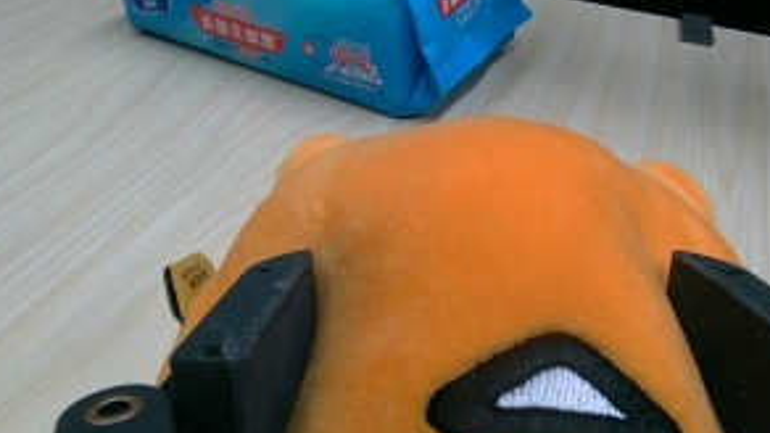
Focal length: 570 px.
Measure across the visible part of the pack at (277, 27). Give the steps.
Physical size: about 21.6 cm
Edge pixels: (135, 27), (518, 27)
Apparent size = 518 - 135 = 383 px
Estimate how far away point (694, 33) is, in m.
0.38
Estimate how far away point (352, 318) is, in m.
0.09
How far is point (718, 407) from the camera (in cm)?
8.3
